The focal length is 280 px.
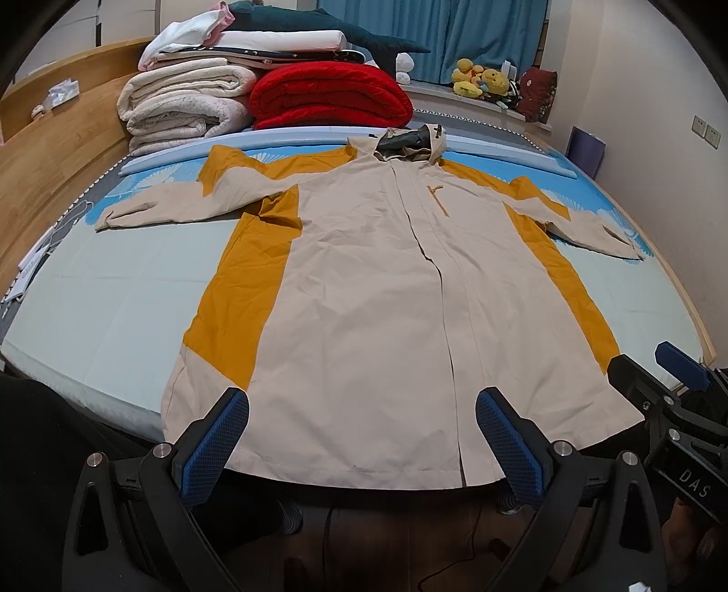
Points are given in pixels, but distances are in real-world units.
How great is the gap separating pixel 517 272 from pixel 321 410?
0.35 meters

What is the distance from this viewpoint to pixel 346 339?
0.959 ft

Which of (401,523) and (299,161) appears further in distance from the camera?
(299,161)

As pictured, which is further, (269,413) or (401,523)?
(401,523)

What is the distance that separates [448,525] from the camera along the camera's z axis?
1.571 ft

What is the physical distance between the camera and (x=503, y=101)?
1144 mm

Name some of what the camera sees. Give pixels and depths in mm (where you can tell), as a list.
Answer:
- red blanket [329, 98]: 744 mm
- bed [113, 296]

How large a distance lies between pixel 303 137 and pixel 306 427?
0.82 meters

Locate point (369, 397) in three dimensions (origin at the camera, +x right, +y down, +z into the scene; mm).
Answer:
(7, 82, 255)

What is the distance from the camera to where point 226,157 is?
18.87 inches

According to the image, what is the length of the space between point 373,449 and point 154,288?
0.38m

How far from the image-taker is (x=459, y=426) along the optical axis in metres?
0.24

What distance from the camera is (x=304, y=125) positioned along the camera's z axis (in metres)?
0.81

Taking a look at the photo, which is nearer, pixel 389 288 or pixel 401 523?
pixel 389 288

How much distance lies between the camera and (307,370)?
26.7cm

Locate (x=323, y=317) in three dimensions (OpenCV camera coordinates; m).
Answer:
(-0.043, 0.008, 0.308)

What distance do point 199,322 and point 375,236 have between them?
0.28 metres

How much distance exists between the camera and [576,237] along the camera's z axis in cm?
51.2
